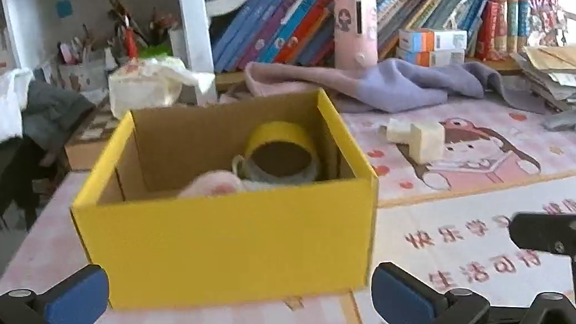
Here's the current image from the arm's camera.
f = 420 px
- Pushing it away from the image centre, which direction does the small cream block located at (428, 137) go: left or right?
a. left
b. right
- b
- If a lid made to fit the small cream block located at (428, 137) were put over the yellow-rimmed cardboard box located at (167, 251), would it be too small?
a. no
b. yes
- b
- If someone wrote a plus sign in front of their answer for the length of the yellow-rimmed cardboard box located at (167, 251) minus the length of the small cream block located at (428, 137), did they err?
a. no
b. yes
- a
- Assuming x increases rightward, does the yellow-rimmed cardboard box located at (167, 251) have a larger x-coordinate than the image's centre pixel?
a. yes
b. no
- b
